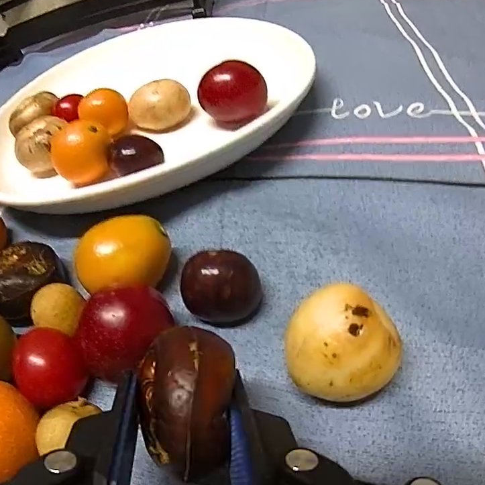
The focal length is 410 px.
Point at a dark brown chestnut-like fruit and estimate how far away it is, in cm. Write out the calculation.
Location: (186, 398)
Edges: (139, 397), (227, 407)
Apparent span = sqrt((227 - 139)**2 + (407 - 397)**2) = 89 px
Actual span ~ 2.2 cm
Distance from the camera = focal length * actual span / apparent span = 410 * 2.2 / 89 = 10.1 cm
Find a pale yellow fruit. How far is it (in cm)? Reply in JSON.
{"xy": [342, 341], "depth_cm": 11.4}
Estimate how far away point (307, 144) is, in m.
0.219
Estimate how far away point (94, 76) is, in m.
0.345
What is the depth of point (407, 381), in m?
0.127
